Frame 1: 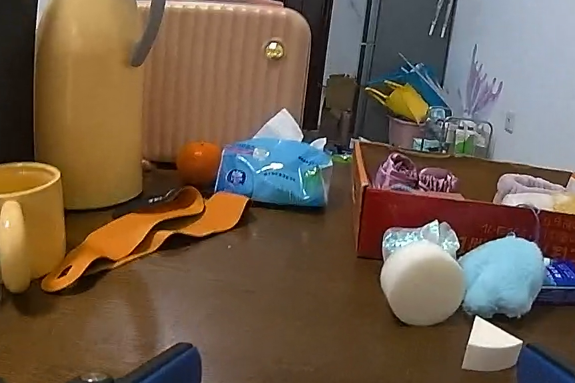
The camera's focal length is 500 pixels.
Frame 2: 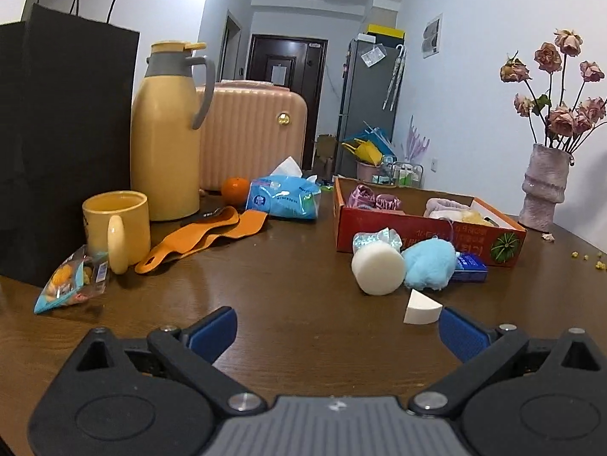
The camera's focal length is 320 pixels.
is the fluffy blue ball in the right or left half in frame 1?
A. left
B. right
B. right
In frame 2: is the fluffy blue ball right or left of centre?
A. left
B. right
B. right
